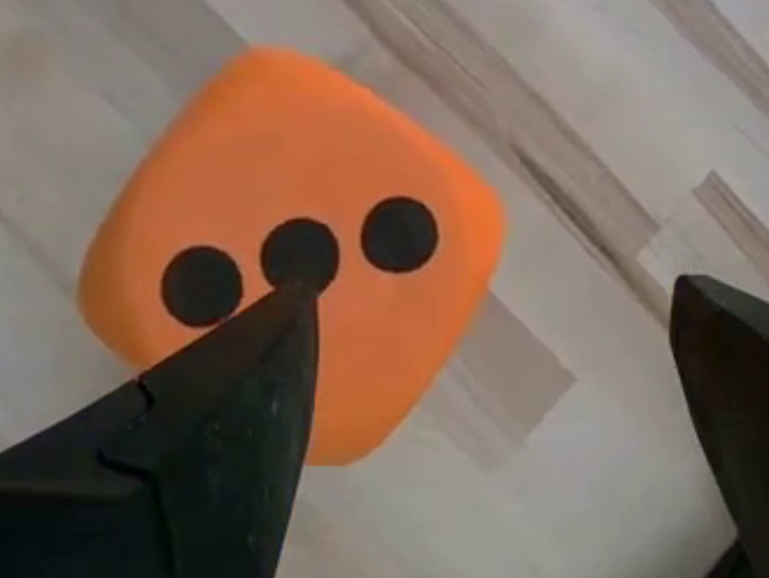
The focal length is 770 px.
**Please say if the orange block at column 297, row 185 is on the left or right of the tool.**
left

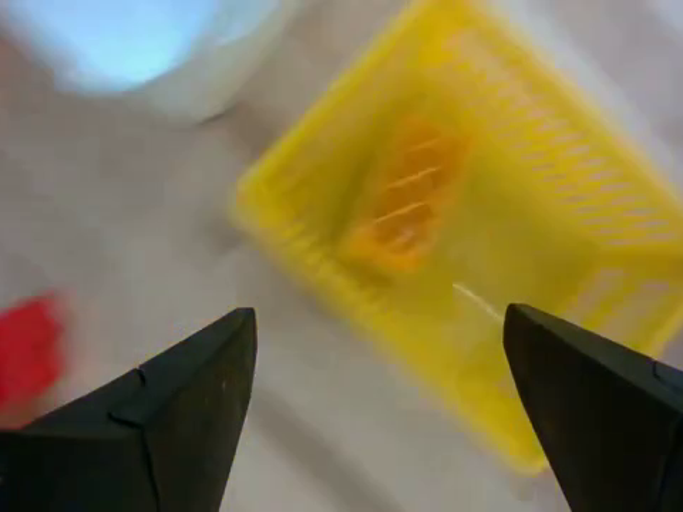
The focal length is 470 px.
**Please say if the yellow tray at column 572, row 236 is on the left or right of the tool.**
right

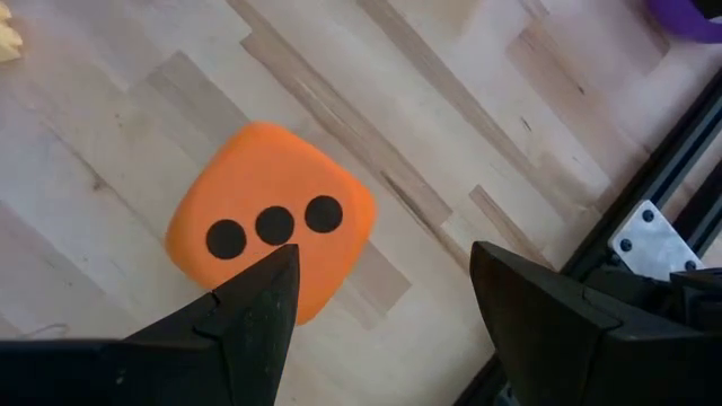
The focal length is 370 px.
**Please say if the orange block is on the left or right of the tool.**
left

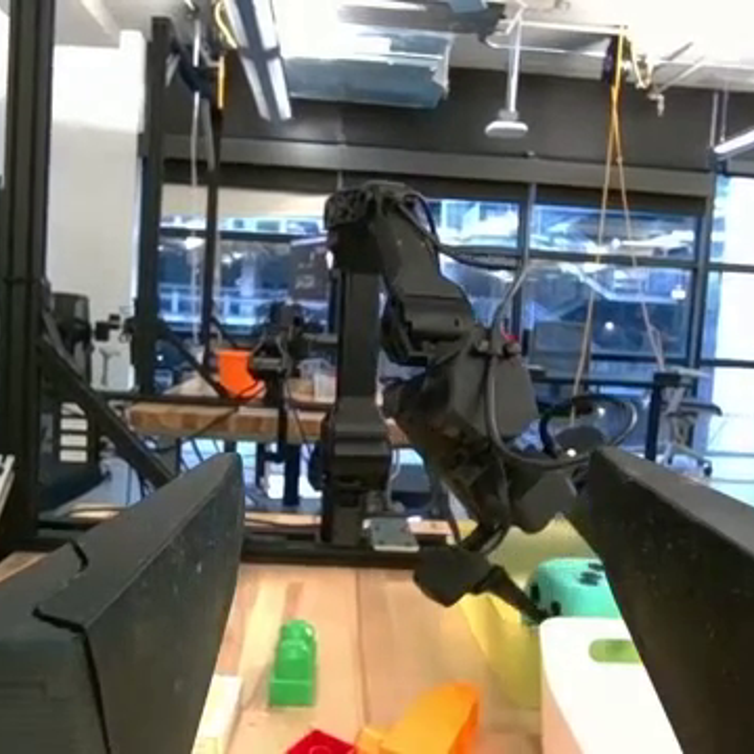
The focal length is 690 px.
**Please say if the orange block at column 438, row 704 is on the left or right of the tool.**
right

